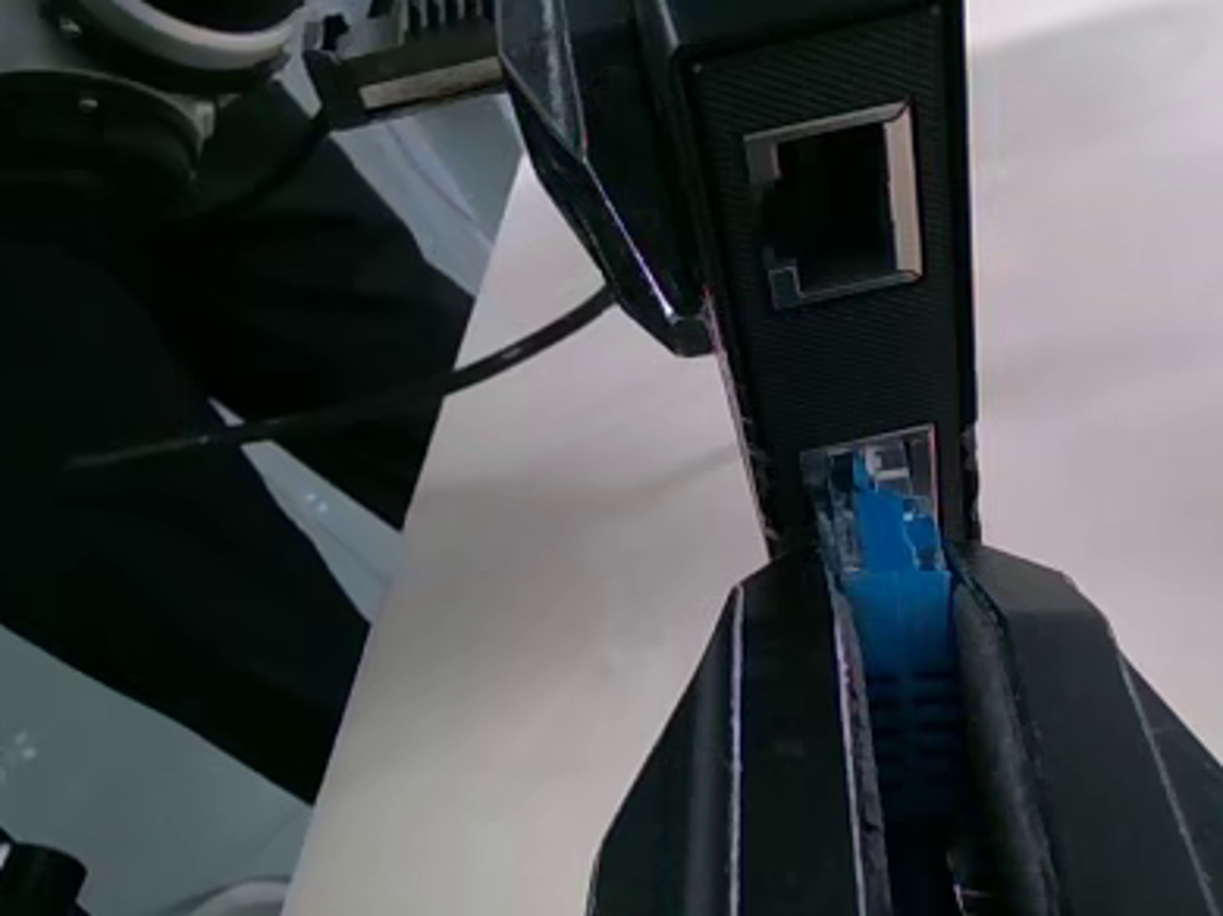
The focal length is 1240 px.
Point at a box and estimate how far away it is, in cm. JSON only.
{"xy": [804, 142], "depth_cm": 8.5}
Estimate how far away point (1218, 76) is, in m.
0.345
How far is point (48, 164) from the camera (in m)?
0.259
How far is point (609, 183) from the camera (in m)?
0.101
